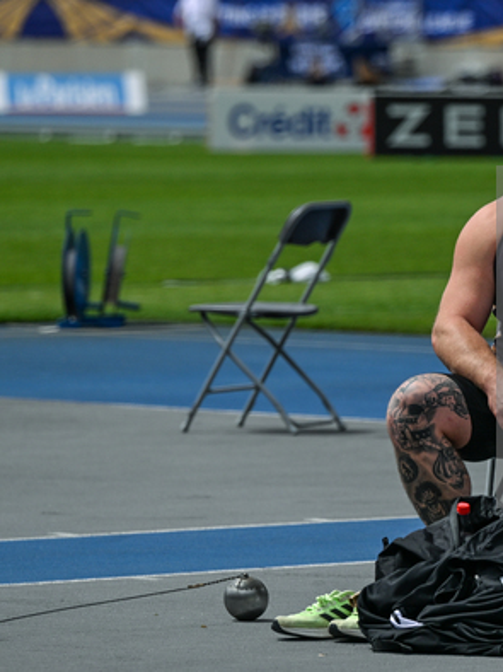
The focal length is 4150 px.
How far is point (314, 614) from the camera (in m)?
12.16
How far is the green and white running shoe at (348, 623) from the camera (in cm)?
1207.0
